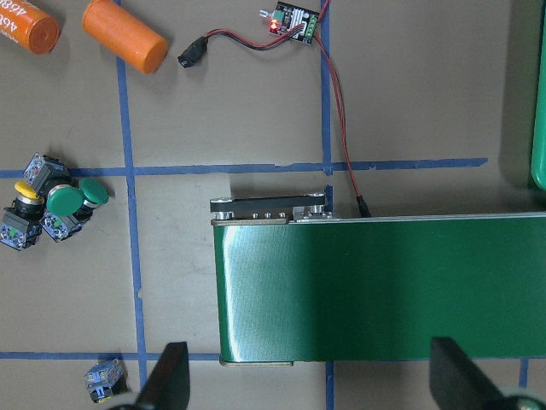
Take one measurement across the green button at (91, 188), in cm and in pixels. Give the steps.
True span ≈ 3.8 cm
Edges: (82, 179), (105, 203)
Span in pixels = sqrt((105 - 82)^2 + (203 - 179)^2) = 33 px
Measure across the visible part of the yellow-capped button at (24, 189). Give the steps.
True span ≈ 2.9 cm
Edges: (17, 182), (35, 199)
Span in pixels = sqrt((35 - 17)^2 + (199 - 182)^2) = 25 px
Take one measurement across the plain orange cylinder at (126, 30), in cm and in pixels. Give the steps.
True span ≈ 4.5 cm
Edges: (112, 51), (136, 18)
Span in pixels = sqrt((136 - 112)^2 + (51 - 18)^2) = 41 px
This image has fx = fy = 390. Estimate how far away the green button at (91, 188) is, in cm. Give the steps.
Distance from the camera = focal length * true span / span in pixels = 390 * 3.8 / 33 = 44.9 cm
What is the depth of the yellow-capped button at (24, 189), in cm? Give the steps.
Distance from the camera = focal length * true span / span in pixels = 390 * 2.9 / 25 = 45.2 cm
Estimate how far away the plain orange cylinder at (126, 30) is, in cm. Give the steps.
Distance from the camera = focal length * true span / span in pixels = 390 * 4.5 / 41 = 42.8 cm
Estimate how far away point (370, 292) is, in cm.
41.1
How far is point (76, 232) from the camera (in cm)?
49.5
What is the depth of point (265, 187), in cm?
47.7
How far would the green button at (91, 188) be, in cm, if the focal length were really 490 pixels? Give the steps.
Distance from the camera = focal length * true span / span in pixels = 490 * 3.8 / 33 = 56.4 cm
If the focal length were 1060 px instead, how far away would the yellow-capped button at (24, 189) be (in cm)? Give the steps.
Distance from the camera = focal length * true span / span in pixels = 1060 * 2.9 / 25 = 123.0 cm
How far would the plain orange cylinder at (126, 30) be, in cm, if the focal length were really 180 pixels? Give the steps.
Distance from the camera = focal length * true span / span in pixels = 180 * 4.5 / 41 = 19.8 cm
